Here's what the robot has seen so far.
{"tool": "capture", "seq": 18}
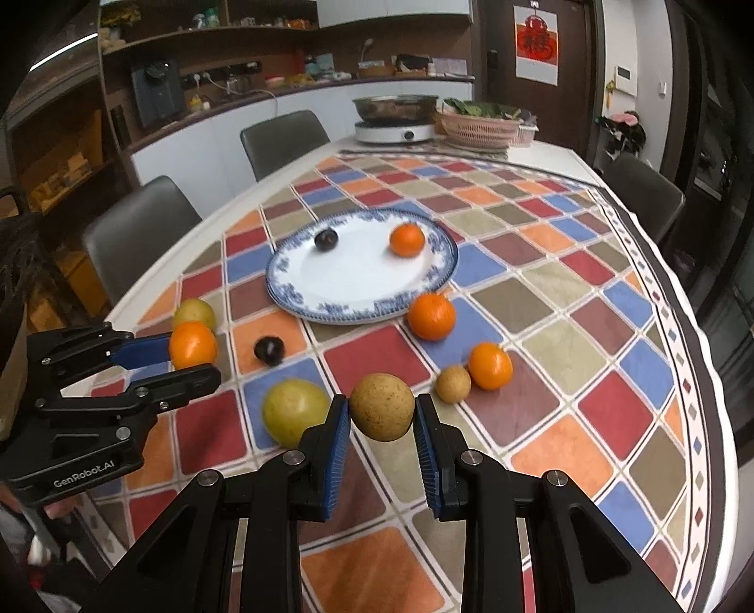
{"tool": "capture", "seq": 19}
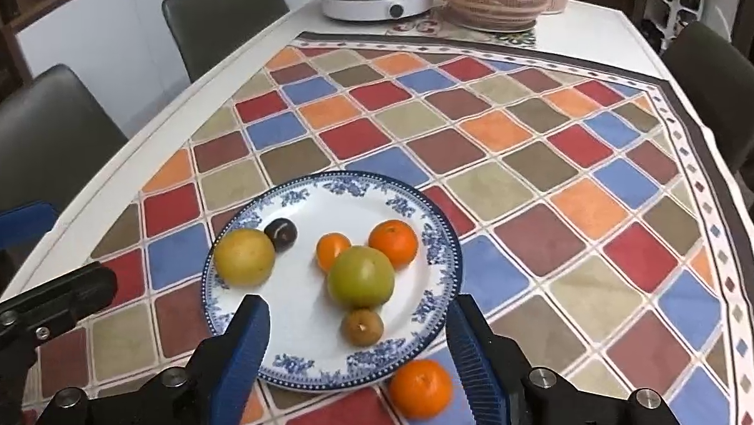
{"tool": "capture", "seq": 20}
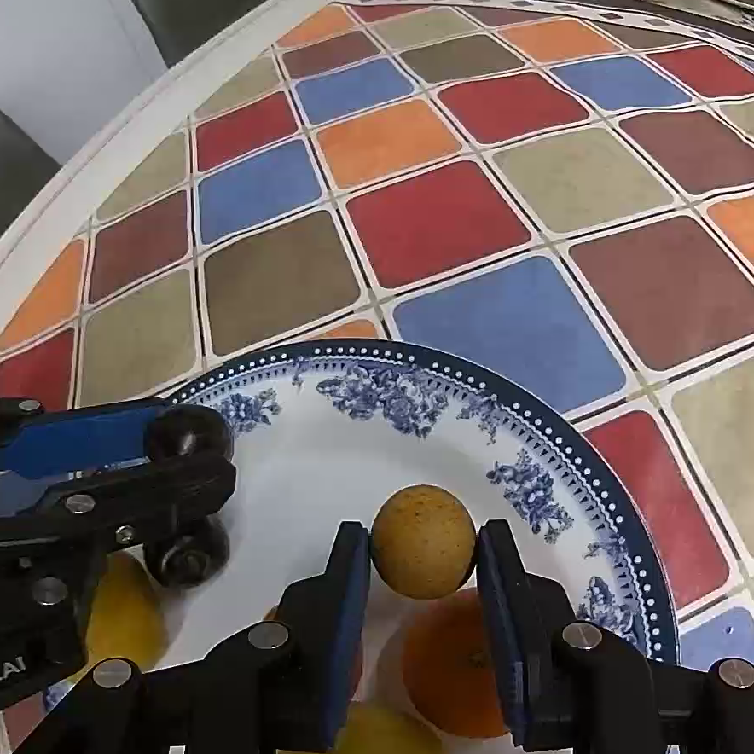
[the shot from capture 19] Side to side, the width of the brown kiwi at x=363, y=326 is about 3.0 cm.
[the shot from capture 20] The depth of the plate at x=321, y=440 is 17.5 cm.
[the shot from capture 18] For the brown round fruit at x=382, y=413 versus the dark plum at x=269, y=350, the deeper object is the dark plum.
